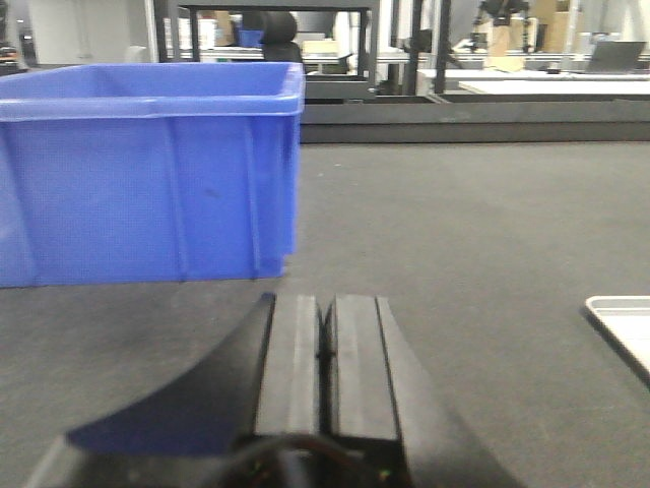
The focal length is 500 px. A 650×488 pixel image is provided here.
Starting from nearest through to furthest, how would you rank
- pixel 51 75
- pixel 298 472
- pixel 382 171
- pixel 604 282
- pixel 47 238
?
pixel 298 472 < pixel 47 238 < pixel 604 282 < pixel 51 75 < pixel 382 171

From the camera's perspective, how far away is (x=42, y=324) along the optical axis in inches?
15.78

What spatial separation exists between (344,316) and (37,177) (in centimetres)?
39.3

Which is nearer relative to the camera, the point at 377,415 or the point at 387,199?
the point at 377,415

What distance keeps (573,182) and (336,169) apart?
0.368 meters

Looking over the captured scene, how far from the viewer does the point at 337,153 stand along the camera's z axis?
951mm

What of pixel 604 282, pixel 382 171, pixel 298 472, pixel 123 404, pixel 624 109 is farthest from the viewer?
pixel 624 109

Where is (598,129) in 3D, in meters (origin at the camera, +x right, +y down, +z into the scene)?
(0.581, -0.188, 1.031)

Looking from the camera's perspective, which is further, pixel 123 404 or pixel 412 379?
pixel 123 404

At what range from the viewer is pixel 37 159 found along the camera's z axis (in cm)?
41.2

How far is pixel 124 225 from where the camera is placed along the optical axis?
1.456 ft

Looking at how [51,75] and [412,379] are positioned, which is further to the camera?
[51,75]

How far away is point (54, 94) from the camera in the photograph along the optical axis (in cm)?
61.9

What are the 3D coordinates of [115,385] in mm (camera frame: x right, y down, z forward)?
(-130, 108, 334)

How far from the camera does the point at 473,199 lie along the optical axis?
2.295ft

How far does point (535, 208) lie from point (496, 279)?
0.236 m

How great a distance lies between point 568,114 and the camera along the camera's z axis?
40.21 inches

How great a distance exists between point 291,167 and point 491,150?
631 millimetres

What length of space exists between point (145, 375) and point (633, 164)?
2.875ft

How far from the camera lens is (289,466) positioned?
7.0 cm

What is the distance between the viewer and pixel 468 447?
7.1cm

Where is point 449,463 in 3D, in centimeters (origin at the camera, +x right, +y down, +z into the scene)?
(1.8, 3.2, 6.7)

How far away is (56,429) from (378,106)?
0.845 meters
